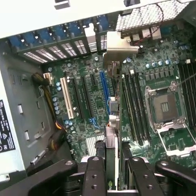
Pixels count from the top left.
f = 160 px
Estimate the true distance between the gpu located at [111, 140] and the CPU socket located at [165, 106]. approximately 23.7 centimeters
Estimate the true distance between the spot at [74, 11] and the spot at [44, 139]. approximately 20.8 centimeters
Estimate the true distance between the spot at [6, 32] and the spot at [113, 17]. approximately 14.1 centimeters
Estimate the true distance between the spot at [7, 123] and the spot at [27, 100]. approximately 5.9 centimeters
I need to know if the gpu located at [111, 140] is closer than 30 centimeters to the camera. yep
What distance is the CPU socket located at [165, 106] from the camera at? approximately 33.7 centimeters
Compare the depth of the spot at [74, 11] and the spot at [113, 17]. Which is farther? the spot at [113, 17]
